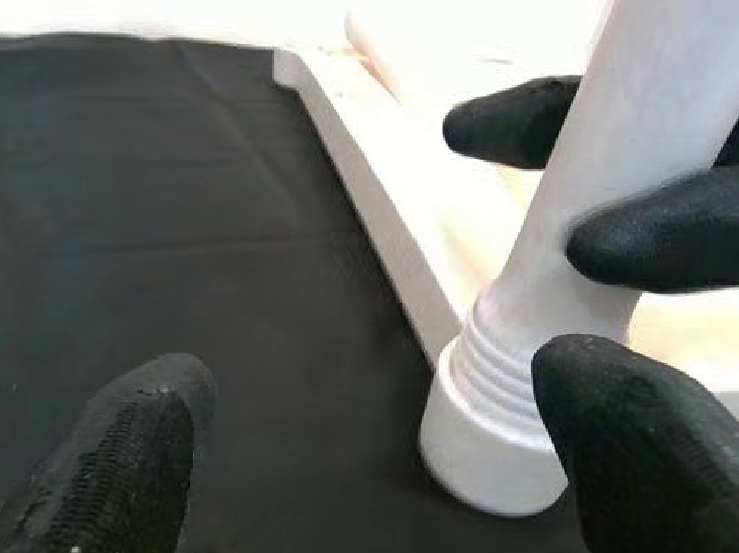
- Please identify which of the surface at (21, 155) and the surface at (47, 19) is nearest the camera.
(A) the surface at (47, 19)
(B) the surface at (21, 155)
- (B)
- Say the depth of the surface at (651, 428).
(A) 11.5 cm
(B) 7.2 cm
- (B)
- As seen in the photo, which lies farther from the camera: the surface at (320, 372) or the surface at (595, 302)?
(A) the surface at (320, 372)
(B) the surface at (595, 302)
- (A)
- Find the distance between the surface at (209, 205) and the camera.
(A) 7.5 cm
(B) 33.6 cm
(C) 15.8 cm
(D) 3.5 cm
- (B)
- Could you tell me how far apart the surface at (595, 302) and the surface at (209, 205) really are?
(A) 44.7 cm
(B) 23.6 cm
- (B)
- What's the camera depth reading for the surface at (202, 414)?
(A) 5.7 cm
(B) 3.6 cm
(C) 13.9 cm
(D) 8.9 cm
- (D)
